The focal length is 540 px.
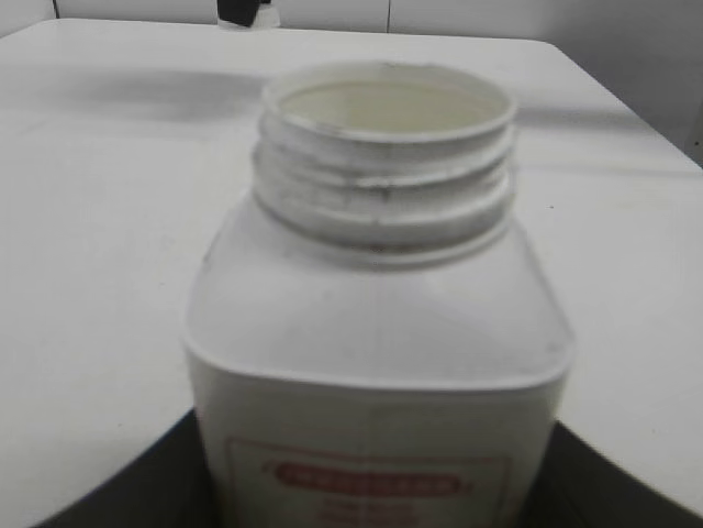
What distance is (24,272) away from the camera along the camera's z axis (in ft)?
0.76

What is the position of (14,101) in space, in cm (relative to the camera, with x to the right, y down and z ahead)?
(-24.8, -10.6, 40.1)

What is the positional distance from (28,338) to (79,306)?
0.02m

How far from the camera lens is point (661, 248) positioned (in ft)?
0.89

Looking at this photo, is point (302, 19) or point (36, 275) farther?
point (302, 19)

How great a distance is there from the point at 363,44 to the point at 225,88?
0.21 metres

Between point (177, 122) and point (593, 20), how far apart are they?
498 mm

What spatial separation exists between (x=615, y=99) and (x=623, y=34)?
22.5cm

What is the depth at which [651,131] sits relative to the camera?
1.328 ft

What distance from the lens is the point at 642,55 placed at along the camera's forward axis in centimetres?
64.1

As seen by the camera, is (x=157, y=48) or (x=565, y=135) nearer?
(x=565, y=135)

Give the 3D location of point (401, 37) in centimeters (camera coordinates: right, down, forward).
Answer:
(5.7, -23.9, 62.5)

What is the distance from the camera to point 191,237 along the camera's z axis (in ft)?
0.85

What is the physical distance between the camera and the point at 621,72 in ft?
2.14

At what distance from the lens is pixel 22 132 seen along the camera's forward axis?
35.4cm

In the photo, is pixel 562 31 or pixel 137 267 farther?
pixel 562 31

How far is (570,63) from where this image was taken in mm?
556

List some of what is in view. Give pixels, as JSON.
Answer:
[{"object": "bottle", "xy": [379, 331]}]
